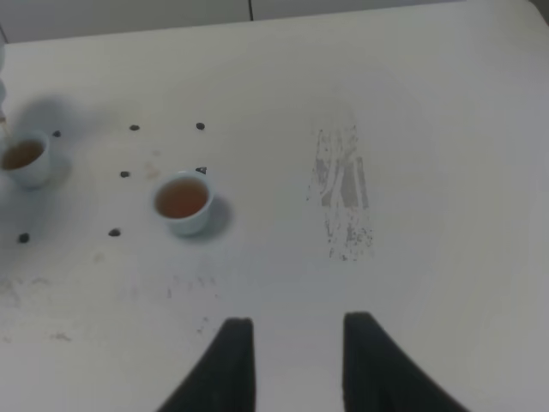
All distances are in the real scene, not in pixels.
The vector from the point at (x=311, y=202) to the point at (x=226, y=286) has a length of 11 centimetres.
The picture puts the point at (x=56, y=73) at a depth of 66 centimetres.
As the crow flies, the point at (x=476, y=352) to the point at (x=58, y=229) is 37 centimetres.
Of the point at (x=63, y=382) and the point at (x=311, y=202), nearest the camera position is the point at (x=63, y=382).
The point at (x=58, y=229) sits 49 centimetres from the camera.
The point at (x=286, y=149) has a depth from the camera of 53 centimetres.
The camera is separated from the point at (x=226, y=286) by 42 centimetres.
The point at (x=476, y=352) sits 36 centimetres from the camera.
